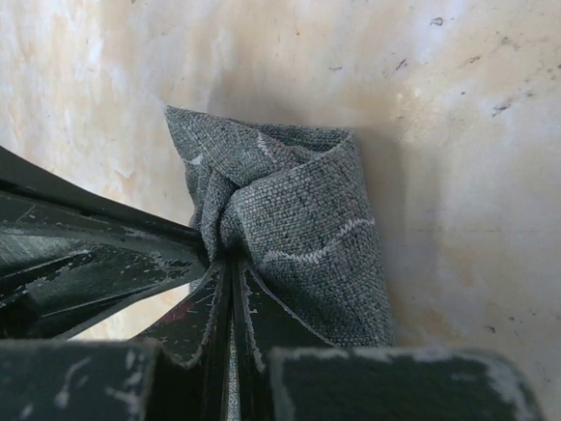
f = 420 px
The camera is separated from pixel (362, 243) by 4 inches.
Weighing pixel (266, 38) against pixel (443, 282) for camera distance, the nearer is pixel (443, 282).
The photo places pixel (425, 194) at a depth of 4 inches.
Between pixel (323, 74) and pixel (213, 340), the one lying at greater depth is pixel (323, 74).
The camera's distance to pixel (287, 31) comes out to 5 inches.
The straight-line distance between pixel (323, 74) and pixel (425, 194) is 2 inches.
